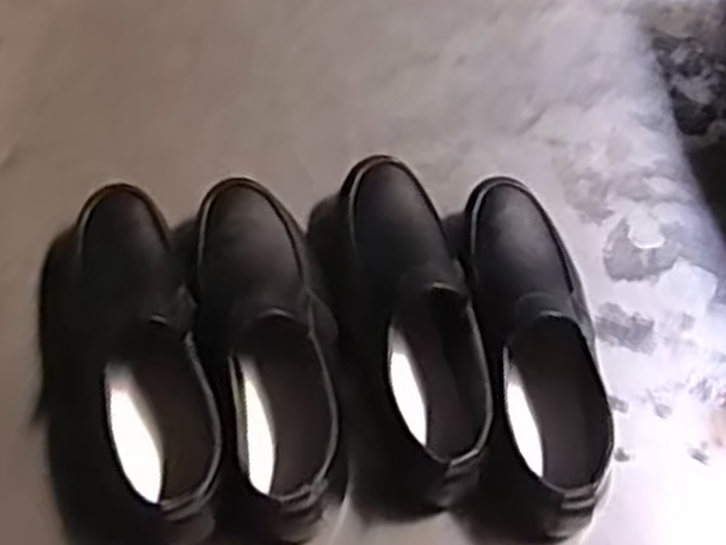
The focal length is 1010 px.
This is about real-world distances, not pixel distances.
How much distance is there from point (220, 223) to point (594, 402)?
0.321 metres

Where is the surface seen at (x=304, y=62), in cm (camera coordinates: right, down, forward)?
(-5.5, -20.3, 96.8)

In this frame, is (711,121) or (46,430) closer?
(46,430)

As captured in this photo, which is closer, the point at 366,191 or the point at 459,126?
the point at 366,191

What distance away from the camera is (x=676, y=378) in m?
0.792

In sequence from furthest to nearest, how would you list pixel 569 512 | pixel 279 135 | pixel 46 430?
pixel 279 135
pixel 46 430
pixel 569 512

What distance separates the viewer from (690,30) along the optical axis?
100.1 cm

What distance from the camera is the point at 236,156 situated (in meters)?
0.913

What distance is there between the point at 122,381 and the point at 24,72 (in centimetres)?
35.6

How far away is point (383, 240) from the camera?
2.535 feet

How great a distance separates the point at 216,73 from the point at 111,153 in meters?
0.125

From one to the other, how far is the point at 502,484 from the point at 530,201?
0.230 m

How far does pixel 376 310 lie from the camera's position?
0.748m

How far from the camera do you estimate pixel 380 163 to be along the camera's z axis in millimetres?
850

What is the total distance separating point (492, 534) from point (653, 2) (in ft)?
1.926

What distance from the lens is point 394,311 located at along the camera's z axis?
0.741 metres

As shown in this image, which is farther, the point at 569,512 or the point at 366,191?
the point at 366,191

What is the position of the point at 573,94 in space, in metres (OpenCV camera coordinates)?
(0.205, -0.173, 0.957)

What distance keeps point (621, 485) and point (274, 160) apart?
41.1 cm

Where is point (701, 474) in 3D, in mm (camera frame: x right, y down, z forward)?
(256, 153, 751)

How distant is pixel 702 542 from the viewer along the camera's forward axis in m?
0.730

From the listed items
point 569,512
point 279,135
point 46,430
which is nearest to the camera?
point 569,512

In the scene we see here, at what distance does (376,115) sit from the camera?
93.9cm
